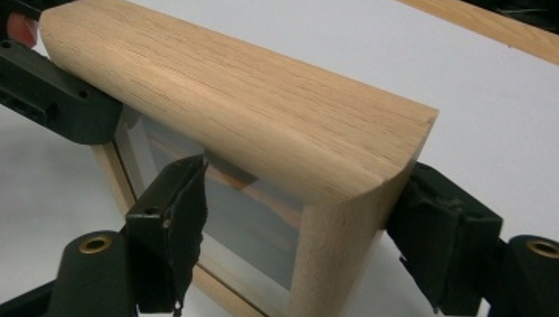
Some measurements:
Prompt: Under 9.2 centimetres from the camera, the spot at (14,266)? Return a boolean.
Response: false

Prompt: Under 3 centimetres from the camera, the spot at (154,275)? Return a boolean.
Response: false

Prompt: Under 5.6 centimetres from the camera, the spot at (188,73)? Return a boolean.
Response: false

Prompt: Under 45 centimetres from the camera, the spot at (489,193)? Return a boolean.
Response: true

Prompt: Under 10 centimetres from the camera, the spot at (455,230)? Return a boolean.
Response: true

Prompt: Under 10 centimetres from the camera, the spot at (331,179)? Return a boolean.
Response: true

